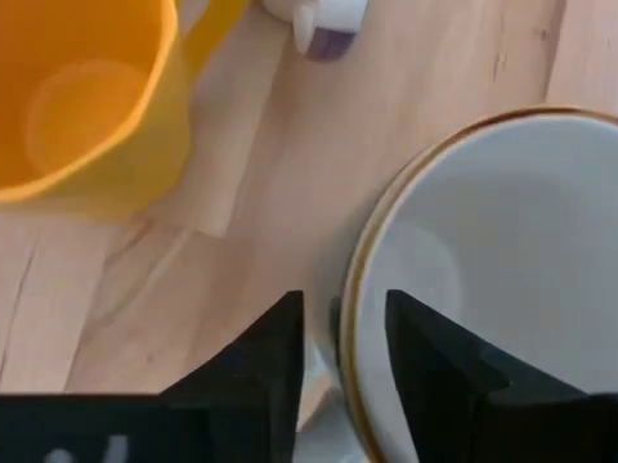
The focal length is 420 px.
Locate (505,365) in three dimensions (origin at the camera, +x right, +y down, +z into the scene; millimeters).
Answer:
(31, 21, 65)

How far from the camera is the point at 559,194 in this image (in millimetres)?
114

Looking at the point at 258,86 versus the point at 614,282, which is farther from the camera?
the point at 258,86

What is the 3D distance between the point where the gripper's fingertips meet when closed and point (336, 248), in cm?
9.0

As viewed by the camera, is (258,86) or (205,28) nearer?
(205,28)

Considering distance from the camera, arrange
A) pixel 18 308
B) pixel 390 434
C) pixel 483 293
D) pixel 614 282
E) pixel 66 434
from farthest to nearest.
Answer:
pixel 18 308 → pixel 483 293 → pixel 614 282 → pixel 390 434 → pixel 66 434

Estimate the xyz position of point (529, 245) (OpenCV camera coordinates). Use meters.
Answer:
(0.071, 0.004, 0.133)

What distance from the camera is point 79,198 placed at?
11.5cm

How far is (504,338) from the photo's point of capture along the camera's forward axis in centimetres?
14.8

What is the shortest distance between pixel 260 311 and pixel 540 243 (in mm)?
117

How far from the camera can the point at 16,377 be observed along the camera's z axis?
17.3cm

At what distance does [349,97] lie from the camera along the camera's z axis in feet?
0.671

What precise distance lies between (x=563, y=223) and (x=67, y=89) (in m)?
0.196

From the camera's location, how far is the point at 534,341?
140mm

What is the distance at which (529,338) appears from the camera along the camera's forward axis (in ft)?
0.466

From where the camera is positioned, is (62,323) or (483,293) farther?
(62,323)

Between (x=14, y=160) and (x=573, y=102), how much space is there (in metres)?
0.267

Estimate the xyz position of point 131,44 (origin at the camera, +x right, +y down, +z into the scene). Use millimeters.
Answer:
(-71, -75, 166)

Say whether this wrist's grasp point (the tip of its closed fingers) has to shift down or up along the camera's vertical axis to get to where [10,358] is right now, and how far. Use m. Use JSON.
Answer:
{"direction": "down", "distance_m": 0.034}

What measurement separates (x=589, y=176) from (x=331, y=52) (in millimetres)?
89

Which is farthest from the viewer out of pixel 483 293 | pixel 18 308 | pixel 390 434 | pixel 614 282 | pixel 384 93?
pixel 384 93

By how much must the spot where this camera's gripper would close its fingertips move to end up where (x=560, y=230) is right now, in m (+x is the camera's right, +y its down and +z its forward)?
(0.064, -0.019, 0.014)

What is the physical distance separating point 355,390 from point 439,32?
7.77 inches

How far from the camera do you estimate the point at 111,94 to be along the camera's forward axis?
182mm

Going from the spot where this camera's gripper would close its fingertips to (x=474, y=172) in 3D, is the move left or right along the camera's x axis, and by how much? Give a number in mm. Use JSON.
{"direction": "right", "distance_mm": 34}

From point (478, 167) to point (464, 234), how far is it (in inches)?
1.53

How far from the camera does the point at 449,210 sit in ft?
0.438
